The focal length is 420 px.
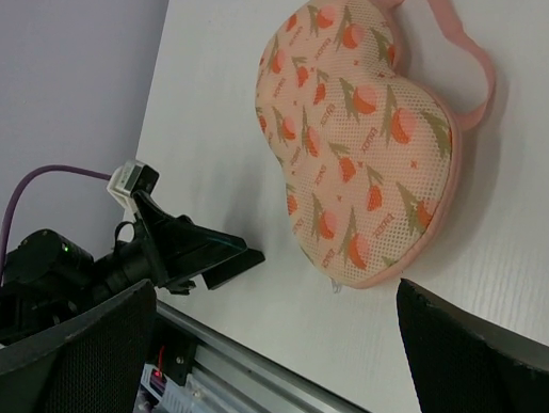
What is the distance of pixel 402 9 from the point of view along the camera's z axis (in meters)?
0.40

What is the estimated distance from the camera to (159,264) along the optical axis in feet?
1.28

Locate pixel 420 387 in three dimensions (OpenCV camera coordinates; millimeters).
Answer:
(44, 54, 121)

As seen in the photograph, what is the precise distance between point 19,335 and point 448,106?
1.448 feet

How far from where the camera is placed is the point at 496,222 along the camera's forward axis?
0.30 m

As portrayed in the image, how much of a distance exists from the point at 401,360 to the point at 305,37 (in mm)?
326

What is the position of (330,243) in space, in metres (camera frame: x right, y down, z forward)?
(0.050, 0.033, 0.369)

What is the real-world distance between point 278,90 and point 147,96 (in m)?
0.55

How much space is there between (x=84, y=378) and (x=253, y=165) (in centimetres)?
45.9

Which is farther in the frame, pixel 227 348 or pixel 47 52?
pixel 47 52

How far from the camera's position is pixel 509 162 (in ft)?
1.00

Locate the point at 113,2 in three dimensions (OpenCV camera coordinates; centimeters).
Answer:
(-32.6, -41.2, 86.2)

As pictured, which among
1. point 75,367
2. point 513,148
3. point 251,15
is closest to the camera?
point 75,367

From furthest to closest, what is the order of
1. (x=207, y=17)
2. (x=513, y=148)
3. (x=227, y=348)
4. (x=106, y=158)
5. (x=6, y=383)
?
(x=106, y=158), (x=207, y=17), (x=227, y=348), (x=513, y=148), (x=6, y=383)

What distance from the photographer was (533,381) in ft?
0.22

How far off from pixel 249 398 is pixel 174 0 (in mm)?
764

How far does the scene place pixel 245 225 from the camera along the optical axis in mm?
530

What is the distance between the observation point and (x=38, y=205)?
80.0 centimetres

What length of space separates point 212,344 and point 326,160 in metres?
0.29

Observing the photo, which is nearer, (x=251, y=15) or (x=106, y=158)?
(x=251, y=15)

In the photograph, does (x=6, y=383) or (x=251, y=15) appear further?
(x=251, y=15)

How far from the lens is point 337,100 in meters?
0.38

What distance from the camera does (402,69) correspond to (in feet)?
1.23
